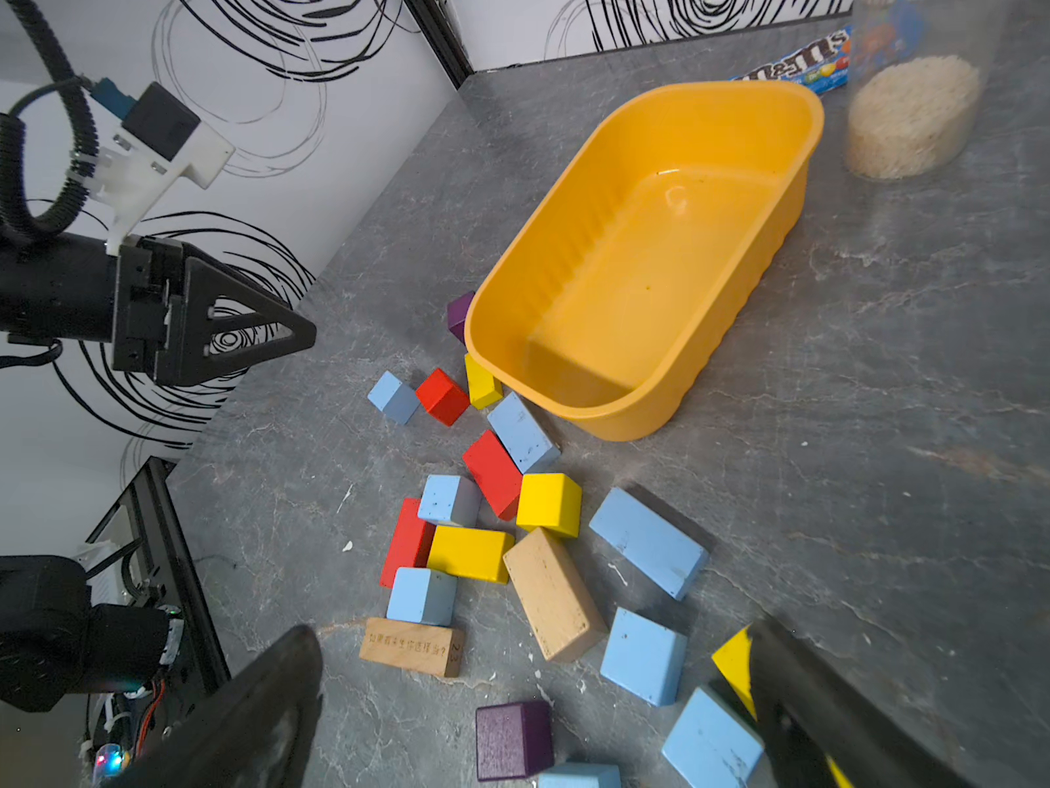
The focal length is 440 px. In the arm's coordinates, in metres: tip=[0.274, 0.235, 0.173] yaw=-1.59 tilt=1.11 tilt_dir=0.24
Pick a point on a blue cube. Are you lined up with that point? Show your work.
Blue cube: at (644, 655)
Going straight down, the gripper lands at: (678, 676)
Gap right in the image ~ -0.012 m
Gap up in the image ~ 0.008 m
Image right, in the arm's axes = (cos(yaw), sin(yaw)) = (cos(-1.59), sin(-1.59)) = (-0.019, -1.000)
Image up, in the arm's axes = (-sin(yaw), cos(yaw)) = (1.000, -0.019)
Move = gap right * image right + gap up * image up = -0.012 * (-0.019, -1.000) + 0.008 * (1.000, -0.019) = (0.008, 0.012) m
Target = tip + move = (0.274, 0.235) + (0.008, 0.012) = (0.282, 0.247) m
Length of the move = sqrt(0.008**2 + 0.012**2) = 0.014 m
Lined up (within 0.02 m)? 0.014 < 0.02, so yes
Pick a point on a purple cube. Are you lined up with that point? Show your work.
Purple cube: at (513, 729)
Going straight down, the gripper lands at: (678, 676)
Gap right in the image ~ -0.082 m
Gap up in the image ~ -0.020 m
Image right, in the arm's axes = (cos(yaw), sin(yaw)) = (cos(-1.59), sin(-1.59)) = (-0.019, -1.000)
Image up, in the arm's axes = (-sin(yaw), cos(yaw)) = (1.000, -0.019)
Move = gap right * image right + gap up * image up = -0.082 * (-0.019, -1.000) + (-0.020) * (1.000, -0.019) = (-0.018, 0.082) m
Target = tip + move = (0.274, 0.235) + (-0.018, 0.082) = (0.256, 0.317) m
Length of the move = sqrt((-0.018)**2 + 0.082**2) = 0.084 m
Lined up (within 0.02 m)? 0.084 >= 0.02, so no
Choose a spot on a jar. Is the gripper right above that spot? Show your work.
Jar: at (924, 44)
Going straight down, the gripper lands at: (678, 676)
Gap right in the image ~ 0.180 m
Gap up in the image ~ 0.253 m
Image right, in the arm's axes = (cos(yaw), sin(yaw)) = (cos(-1.59), sin(-1.59)) = (-0.019, -1.000)
Image up, in the arm's axes = (-sin(yaw), cos(yaw)) = (1.000, -0.019)
Move = gap right * image right + gap up * image up = 0.180 * (-0.019, -1.000) + 0.253 * (1.000, -0.019) = (0.250, -0.185) m
Target = tip + move = (0.274, 0.235) + (0.250, -0.185) = (0.524, 0.050) m
Length of the move = sqrt(0.250**2 + (-0.185)**2) = 0.311 m
Lined up (within 0.02 m)? 0.311 >= 0.02, so no
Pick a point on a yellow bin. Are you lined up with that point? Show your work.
Yellow bin: at (613, 293)
Going straight down, the gripper lands at: (678, 676)
Gap right in the image ~ -0.012 m
Gap up in the image ~ 0.242 m
Image right, in the arm's axes = (cos(yaw), sin(yaw)) = (cos(-1.59), sin(-1.59)) = (-0.019, -1.000)
Image up, in the arm's axes = (-sin(yaw), cos(yaw)) = (1.000, -0.019)
Move = gap right * image right + gap up * image up = -0.012 * (-0.019, -1.000) + 0.242 * (1.000, -0.019) = (0.242, 0.007) m
Target = tip + move = (0.274, 0.235) + (0.242, 0.007) = (0.516, 0.242) m
Length of the move = sqrt(0.242**2 + 0.007**2) = 0.242 m
Lined up (within 0.02 m)? 0.242 >= 0.02, so no
